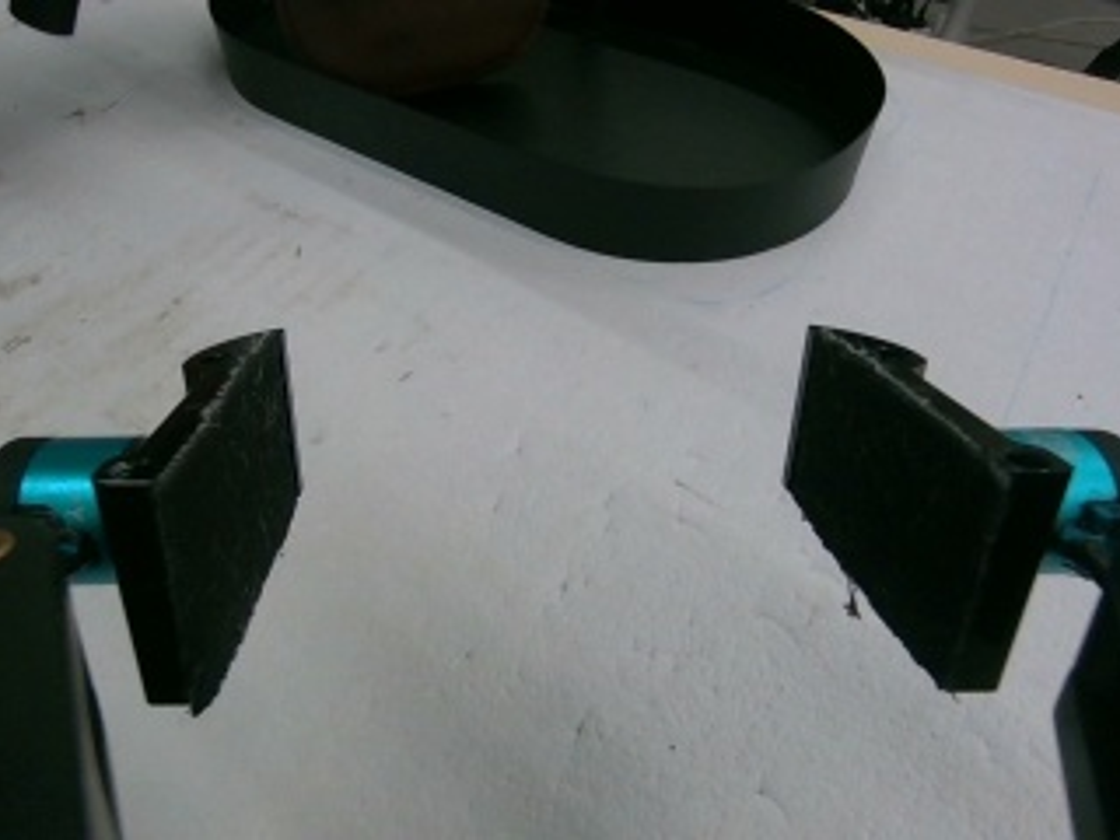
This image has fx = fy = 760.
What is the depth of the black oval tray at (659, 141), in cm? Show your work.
True span: about 21.4 cm
Opposite edges: (313, 131), (869, 131)
Span in the image = 869 - 313 = 556 px
Depth = focal length * true span / span in the image = 760 * 21.4 / 556 = 29.3 cm
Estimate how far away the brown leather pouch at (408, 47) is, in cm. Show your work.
True span: about 9.4 cm
Opposite edges: (295, 47), (523, 47)
Span in the image = 523 - 295 = 228 px
Depth = focal length * true span / span in the image = 760 * 9.4 / 228 = 31.3 cm
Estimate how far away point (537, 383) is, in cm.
22.3
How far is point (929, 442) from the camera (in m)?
0.082
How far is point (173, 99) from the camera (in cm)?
33.8
